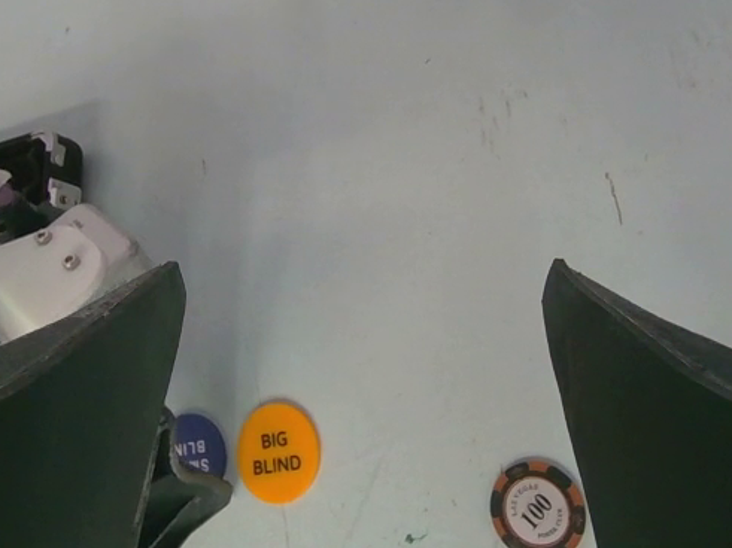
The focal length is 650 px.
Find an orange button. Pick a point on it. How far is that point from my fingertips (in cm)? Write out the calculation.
Where the fingertips would meet: pixel (360, 281), depth ~ 14.9 cm
Orange button: pixel (276, 450), depth ~ 32.7 cm
Forward = object depth - fingertip depth = 32.7 - 14.9 = 17.8 cm
Right of the fingertips ~ -4.5 cm
Down from the fingertips ~ 10.7 cm
Straight-line distance = sqrt(forward**2 + right**2 + down**2) = sqrt(17.8**2 + (-4.5)**2 + 10.7**2) = 21.3 cm
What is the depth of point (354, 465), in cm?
31.2
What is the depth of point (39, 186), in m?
0.409
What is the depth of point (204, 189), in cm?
39.5
